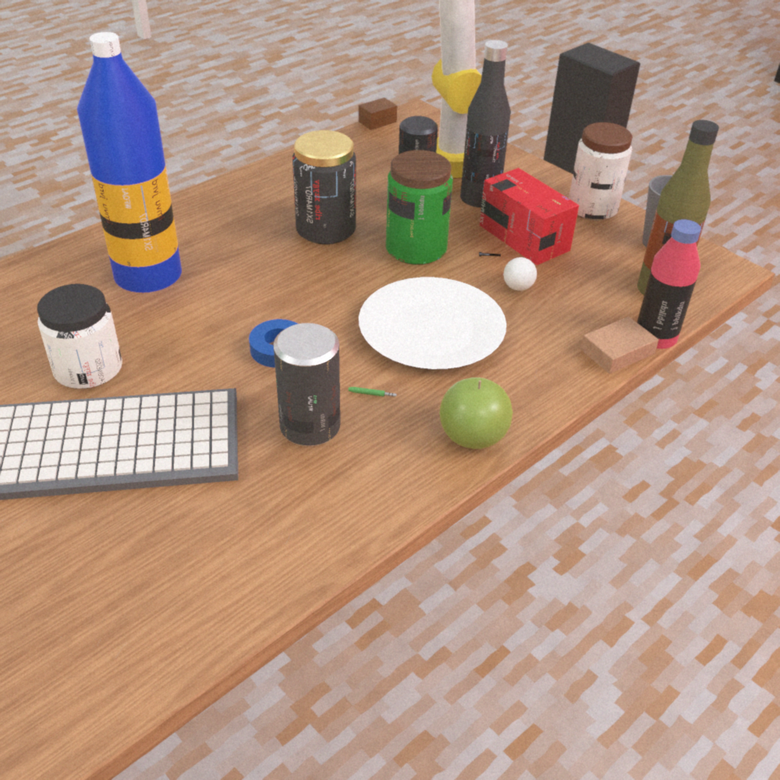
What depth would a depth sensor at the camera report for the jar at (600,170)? 1.26 meters.
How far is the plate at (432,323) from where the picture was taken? 1.13 meters.
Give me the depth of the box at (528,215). 1.21 meters.
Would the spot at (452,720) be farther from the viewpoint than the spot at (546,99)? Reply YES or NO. NO.
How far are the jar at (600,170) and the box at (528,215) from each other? 0.14 meters.
